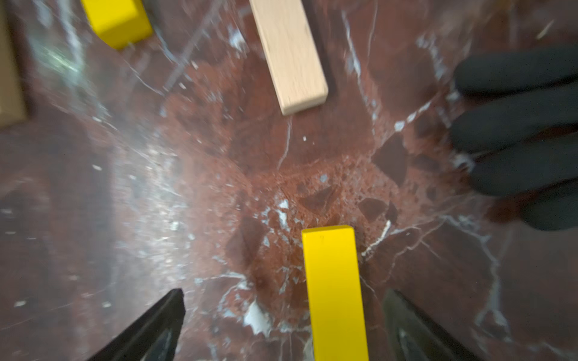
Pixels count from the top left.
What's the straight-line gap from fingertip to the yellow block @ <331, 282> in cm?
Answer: The yellow block @ <331, 282> is 3.4 cm away.
